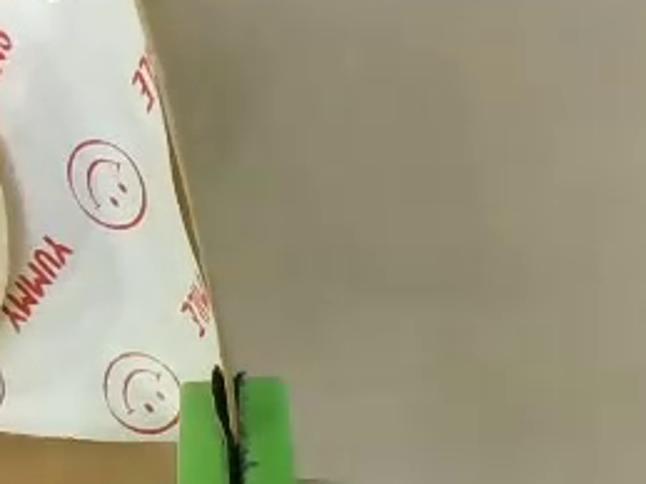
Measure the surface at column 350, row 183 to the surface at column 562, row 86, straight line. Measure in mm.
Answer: 86 millimeters.
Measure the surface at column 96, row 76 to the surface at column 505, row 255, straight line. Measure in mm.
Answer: 232 millimeters.
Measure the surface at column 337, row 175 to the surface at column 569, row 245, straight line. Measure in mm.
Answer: 100 millimeters.
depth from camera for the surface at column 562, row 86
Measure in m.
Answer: 0.321 meters.
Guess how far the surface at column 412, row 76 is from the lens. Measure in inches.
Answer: 12.3 inches.
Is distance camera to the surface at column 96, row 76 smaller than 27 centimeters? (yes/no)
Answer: Yes.
